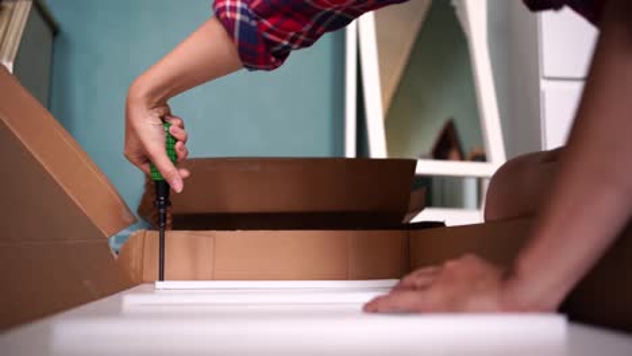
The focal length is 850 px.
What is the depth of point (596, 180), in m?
0.697
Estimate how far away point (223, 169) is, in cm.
122.9
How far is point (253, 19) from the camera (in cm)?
94.1
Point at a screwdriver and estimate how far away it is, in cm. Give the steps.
Position in the image: (162, 197)
Edges: (158, 279), (166, 123)
Size in the image = √((166 − 158)² + (279 − 123)²) = 156 px
Physical size ≈ 20.0 cm
Depth = focal length × physical size ÷ size in the image = 850 × 20.0 ÷ 156 = 109.0 cm
